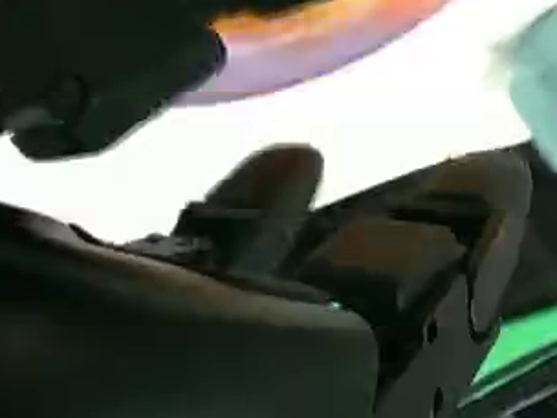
What's the z-distance of point (68, 202) from the camera? Use mm. -> 357
Can you tell how far point (281, 81) is from the camera? Use mm. -> 285
What is the depth value of point (541, 369)? Use mm. -> 1170
How do point (534, 48) and point (552, 231) compare, which is closer to the camera? -> point (534, 48)
Give the depth of point (339, 44) relative to the camera. Use mm. -> 285
How far does the camera sit from point (339, 92)? Use mm. -> 365
